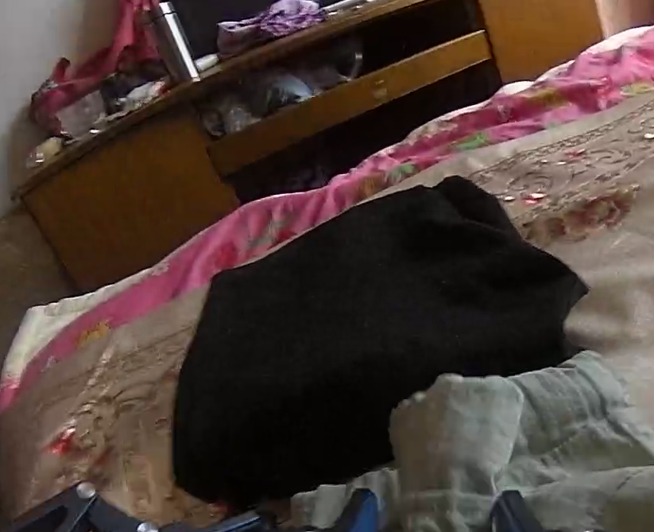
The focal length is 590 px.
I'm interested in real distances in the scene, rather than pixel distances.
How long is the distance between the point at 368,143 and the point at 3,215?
0.934 meters

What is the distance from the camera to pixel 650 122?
544mm

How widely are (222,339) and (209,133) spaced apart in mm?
815

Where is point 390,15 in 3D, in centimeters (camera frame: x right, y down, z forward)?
(11.1, -52.1, 114.8)

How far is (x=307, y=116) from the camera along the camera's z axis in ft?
3.637

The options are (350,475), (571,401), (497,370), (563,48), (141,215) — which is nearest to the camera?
(571,401)

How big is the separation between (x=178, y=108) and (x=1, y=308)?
0.699 metres

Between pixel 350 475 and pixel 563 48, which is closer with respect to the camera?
pixel 350 475

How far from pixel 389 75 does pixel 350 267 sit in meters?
0.854

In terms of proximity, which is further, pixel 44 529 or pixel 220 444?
pixel 220 444

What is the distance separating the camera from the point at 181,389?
34.7cm

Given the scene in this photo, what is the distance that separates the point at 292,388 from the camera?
0.988ft

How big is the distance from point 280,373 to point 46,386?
1.068 ft

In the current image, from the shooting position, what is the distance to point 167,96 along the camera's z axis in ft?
3.408

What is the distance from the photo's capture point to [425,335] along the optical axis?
0.941 ft

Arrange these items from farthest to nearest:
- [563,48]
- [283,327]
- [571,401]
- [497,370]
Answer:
[563,48]
[283,327]
[497,370]
[571,401]

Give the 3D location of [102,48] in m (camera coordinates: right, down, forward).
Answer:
(-0.564, -0.546, 1.330)

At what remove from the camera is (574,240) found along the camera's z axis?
15.27 inches

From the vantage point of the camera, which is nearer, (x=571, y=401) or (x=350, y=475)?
(x=571, y=401)

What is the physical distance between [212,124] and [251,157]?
0.105m

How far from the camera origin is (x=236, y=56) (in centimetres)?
118.7

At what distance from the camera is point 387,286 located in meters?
0.338

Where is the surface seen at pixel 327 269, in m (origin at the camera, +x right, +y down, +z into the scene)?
(0.000, 0.002, 0.380)
